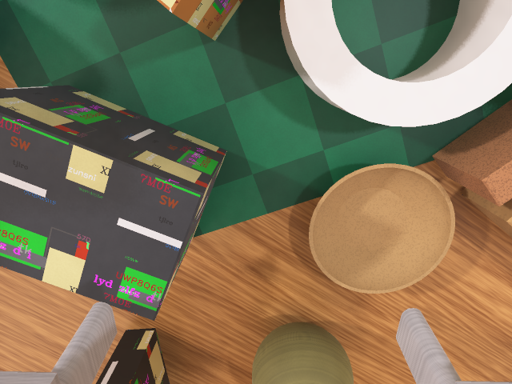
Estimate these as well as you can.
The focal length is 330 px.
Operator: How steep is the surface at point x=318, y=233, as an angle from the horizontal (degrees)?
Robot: 49 degrees
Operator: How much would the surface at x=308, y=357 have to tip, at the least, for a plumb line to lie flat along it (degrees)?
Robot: 27 degrees
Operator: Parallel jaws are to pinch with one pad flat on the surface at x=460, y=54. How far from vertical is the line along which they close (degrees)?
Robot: 90 degrees
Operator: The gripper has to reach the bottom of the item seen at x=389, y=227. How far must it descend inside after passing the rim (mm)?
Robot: 19mm
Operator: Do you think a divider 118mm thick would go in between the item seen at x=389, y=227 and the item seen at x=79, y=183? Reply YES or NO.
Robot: NO
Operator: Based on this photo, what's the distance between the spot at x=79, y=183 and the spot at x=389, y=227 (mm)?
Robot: 179mm
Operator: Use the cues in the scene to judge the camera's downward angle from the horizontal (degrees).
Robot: 71 degrees
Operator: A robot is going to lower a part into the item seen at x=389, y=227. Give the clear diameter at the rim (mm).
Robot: 80mm
